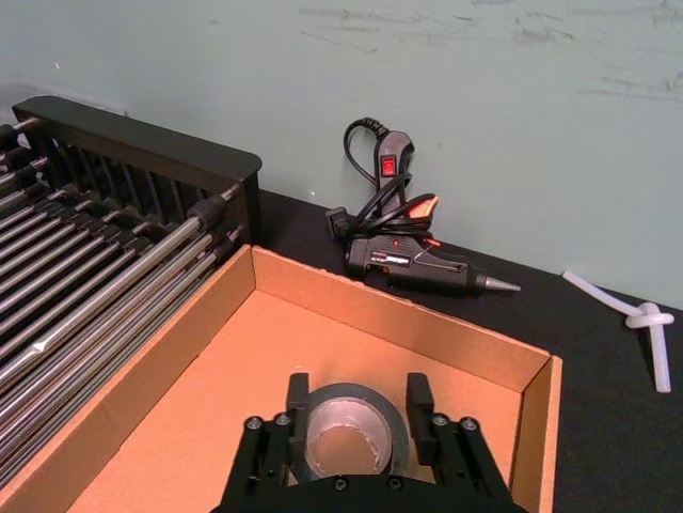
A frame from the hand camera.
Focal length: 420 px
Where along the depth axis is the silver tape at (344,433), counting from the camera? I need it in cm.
~22.8 cm.
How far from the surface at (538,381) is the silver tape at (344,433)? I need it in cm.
~11.1 cm.
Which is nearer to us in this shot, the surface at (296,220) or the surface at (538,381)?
The surface at (538,381).
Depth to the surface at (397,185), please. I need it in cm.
~29.1 cm.
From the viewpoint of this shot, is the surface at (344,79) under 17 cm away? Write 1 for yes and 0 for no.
0
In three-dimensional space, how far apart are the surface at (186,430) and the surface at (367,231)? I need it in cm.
~16.8 cm.
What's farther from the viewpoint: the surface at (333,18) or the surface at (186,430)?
The surface at (333,18).
